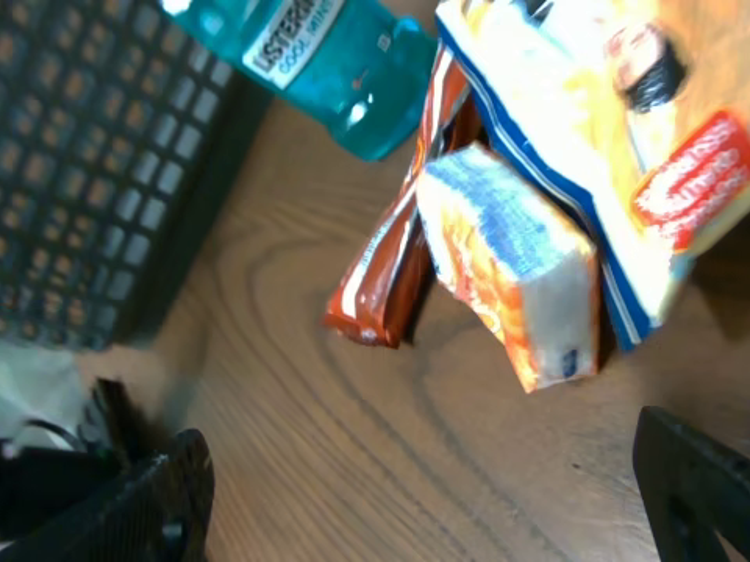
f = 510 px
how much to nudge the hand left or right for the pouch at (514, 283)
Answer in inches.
1.0 in right.
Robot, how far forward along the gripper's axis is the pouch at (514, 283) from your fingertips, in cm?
Roughly 4.2 cm.
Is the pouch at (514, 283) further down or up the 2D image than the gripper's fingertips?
Up.
